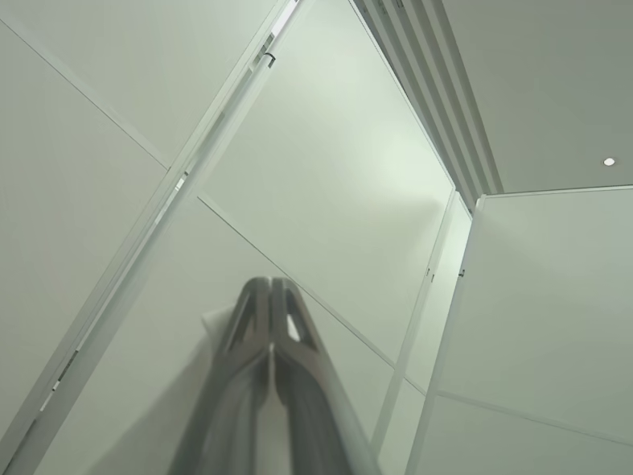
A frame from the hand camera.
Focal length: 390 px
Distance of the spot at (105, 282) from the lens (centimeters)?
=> 64.6 centimeters
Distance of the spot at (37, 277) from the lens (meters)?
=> 0.564 meters
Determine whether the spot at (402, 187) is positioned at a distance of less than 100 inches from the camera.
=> yep
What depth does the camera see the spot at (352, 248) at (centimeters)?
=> 118.9 centimeters
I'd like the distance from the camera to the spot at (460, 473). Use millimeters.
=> 984 millimeters
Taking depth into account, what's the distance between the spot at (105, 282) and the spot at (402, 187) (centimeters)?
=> 102.2 centimeters
